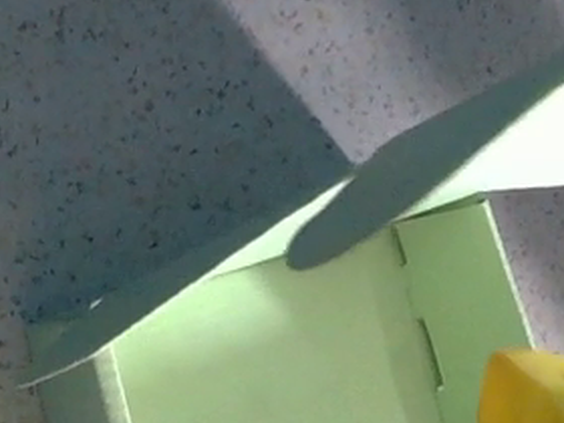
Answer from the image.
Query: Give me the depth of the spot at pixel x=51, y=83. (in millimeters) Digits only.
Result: 227
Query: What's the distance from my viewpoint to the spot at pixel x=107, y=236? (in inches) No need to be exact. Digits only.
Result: 9
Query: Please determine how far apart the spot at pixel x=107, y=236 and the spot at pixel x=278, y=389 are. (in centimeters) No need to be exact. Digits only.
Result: 8
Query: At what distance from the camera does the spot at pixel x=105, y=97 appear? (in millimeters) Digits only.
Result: 238
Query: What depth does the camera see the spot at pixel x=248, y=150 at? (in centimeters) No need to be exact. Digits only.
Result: 27
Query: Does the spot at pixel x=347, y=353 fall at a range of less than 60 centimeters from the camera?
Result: yes
